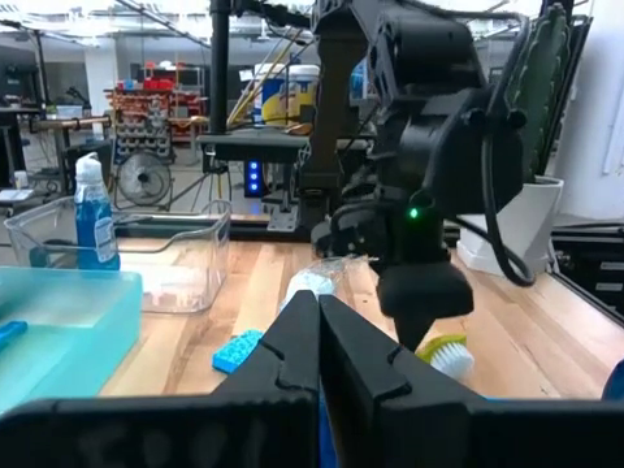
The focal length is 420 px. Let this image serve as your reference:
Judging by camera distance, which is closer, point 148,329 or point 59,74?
point 148,329

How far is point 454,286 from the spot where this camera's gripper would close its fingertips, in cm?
22.0

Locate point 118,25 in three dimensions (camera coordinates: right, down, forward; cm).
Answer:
(-199.5, -215.6, 419.5)

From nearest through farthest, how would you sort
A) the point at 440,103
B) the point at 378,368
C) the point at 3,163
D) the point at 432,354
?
the point at 378,368, the point at 440,103, the point at 432,354, the point at 3,163

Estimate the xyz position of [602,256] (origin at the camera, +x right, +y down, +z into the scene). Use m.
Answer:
(0.718, 0.057, 1.086)

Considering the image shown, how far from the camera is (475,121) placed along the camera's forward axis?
0.257 meters

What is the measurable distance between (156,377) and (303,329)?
0.378 m

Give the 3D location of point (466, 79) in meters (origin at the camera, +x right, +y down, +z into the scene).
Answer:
(0.103, -0.103, 0.289)

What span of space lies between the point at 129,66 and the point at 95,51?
371mm

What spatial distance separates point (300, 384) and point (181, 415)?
0.029m

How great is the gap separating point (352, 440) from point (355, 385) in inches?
0.43

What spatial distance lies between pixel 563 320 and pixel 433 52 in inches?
16.86

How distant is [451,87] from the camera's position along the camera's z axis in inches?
11.62

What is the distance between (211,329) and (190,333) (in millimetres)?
25

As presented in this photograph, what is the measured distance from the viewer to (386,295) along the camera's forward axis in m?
0.306

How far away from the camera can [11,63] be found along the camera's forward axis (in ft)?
12.080

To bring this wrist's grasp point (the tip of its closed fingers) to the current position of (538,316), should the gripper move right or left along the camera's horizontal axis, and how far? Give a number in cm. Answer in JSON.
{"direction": "right", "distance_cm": 29.1}

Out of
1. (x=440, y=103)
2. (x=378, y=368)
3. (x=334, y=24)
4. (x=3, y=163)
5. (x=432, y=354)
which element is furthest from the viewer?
(x=3, y=163)

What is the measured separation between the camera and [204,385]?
401mm

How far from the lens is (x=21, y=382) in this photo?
0.384 metres

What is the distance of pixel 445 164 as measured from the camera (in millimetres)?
260

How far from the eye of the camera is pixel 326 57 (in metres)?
0.597

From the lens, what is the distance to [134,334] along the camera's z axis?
0.451 m

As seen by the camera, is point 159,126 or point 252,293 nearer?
point 252,293

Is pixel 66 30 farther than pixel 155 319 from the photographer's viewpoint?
Yes

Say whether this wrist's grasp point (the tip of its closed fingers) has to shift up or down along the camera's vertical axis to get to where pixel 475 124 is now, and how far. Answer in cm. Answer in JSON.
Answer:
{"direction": "up", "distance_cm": 8.5}

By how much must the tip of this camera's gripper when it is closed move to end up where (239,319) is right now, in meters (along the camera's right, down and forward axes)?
(-0.094, 0.087, 0.413)
